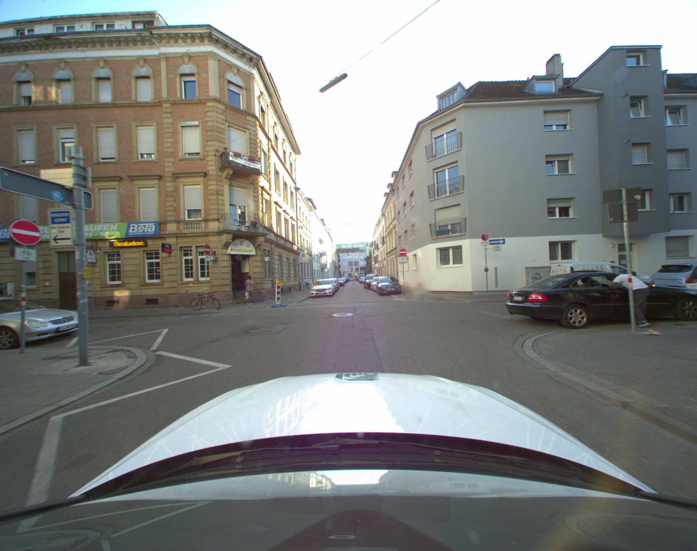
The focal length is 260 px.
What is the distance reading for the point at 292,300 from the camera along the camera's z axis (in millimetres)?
18587

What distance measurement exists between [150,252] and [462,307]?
725 inches

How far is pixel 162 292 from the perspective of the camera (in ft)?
53.1

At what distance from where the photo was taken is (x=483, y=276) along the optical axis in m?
15.6

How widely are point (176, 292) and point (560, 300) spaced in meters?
18.7

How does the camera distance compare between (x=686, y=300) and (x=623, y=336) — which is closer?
(x=623, y=336)

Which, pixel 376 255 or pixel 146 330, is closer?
pixel 146 330

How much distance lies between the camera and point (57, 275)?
16.3m

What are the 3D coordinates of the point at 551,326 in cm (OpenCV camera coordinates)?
(532, 140, 701)

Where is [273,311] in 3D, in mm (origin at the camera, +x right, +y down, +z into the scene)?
(-3733, 1732, 12174)

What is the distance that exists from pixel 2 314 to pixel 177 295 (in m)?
8.69

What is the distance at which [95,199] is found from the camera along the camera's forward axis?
18.2ft

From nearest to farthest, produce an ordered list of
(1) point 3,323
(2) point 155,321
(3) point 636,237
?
(1) point 3,323, (2) point 155,321, (3) point 636,237

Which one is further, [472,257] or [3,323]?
[472,257]

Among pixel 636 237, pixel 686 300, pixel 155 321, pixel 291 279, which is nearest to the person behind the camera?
pixel 686 300

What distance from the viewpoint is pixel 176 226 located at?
52.8 feet

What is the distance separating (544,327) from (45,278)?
2580 centimetres

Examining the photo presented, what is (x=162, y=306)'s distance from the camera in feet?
52.8

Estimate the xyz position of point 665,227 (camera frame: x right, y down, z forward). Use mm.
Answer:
(18001, -2655, 15013)

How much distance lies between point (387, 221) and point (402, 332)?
33.9 metres

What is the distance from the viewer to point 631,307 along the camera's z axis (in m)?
6.48

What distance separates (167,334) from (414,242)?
18.5 metres

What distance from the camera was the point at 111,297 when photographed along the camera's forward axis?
53.1 ft
